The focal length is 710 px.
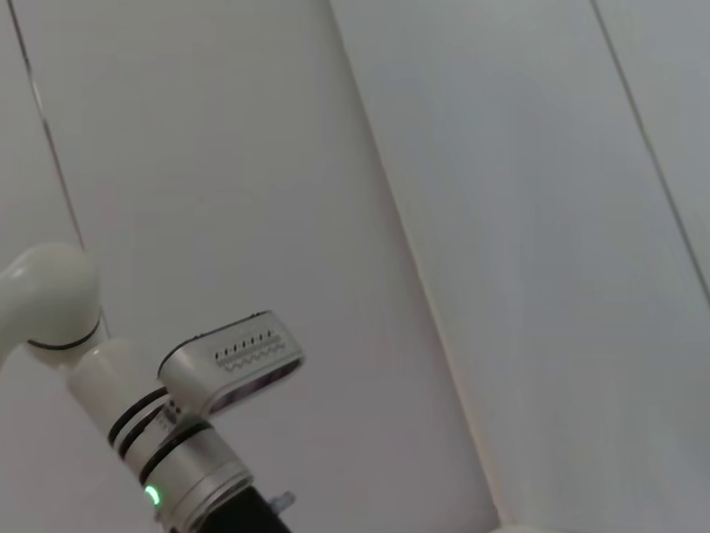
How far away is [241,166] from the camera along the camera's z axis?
2.832 ft

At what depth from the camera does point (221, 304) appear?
0.81 meters

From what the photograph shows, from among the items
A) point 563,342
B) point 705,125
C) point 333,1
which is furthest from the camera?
point 333,1

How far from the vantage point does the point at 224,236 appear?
0.83 m

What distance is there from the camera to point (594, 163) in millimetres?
689

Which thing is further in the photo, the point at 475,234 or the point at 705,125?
the point at 475,234

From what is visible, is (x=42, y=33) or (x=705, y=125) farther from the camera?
(x=42, y=33)

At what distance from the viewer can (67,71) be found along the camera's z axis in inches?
31.83

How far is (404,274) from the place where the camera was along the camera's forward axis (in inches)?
36.08

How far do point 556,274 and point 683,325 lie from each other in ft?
0.47

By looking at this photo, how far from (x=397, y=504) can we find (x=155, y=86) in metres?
0.57

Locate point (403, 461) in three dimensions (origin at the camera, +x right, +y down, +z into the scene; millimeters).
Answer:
(58, 235, 855)

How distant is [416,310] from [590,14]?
15.96 inches

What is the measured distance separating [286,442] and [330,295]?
0.595 feet

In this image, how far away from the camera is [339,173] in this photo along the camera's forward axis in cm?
91.3

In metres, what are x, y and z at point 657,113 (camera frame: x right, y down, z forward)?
(0.263, -0.133, 0.624)

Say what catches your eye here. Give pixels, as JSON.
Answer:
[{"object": "green light", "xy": [153, 496]}]

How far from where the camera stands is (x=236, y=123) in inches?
34.40
